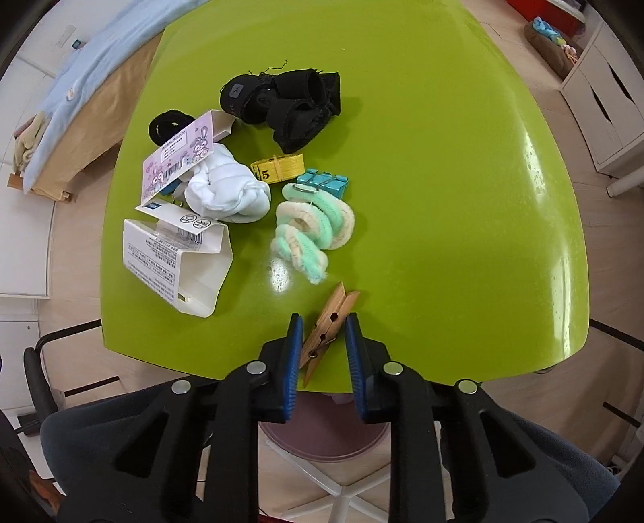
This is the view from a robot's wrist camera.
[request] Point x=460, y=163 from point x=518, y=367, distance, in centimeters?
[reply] 13.1 cm
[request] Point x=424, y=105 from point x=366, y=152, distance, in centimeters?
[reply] 5.9 cm
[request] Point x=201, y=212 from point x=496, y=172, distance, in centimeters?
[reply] 17.4 cm
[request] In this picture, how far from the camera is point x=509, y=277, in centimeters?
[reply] 11.4 cm
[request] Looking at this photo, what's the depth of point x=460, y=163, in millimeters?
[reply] 125 mm
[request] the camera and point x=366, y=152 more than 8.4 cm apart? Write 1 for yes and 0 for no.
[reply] 1
